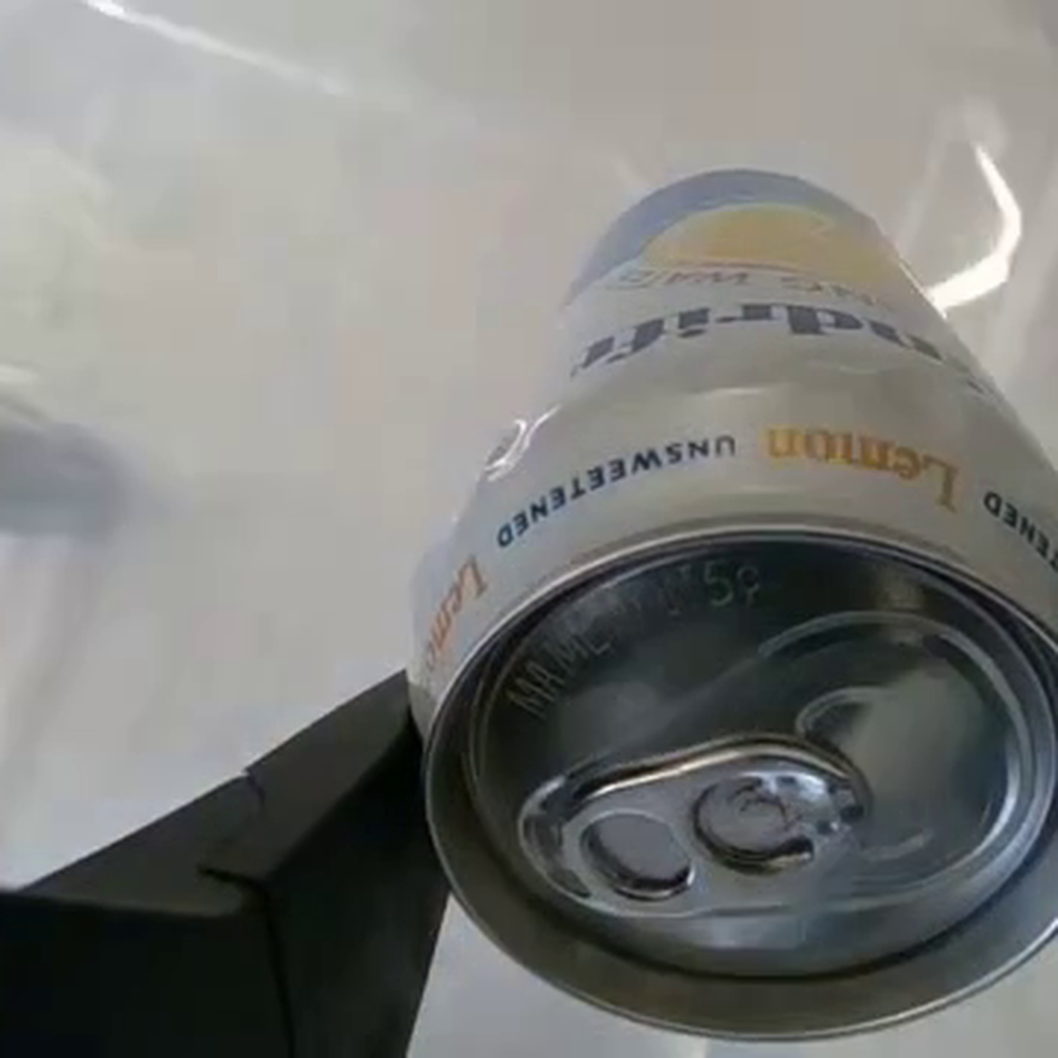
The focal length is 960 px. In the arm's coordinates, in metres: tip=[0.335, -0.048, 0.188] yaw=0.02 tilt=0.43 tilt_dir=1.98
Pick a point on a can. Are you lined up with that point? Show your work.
Can: pixel (765, 674)
Spot straight below the gripper: (759, 704)
Gap right in the picture ≈ 0.004 m
Gap up in the picture ≈ 0.007 m
Picture right, in the arm's axes = (cos(yaw), sin(yaw)) = (cos(0.02), sin(0.02)) = (1.000, 0.020)
Picture up, in the arm's axes = (-sin(yaw), cos(yaw)) = (-0.020, 1.000)
Move = gap right · picture right + gap up · picture up = 0.004 · (1.000, 0.020) + 0.007 · (-0.020, 1.000) = (0.004, 0.007) m
Target = tip + move = (0.335, -0.048) + (0.004, 0.007) = (0.339, -0.041) m
Length of the move = √(0.004² + 0.007²) = 0.008 m
Lined up (within 0.02 m)? 0.008 < 0.02, so yes
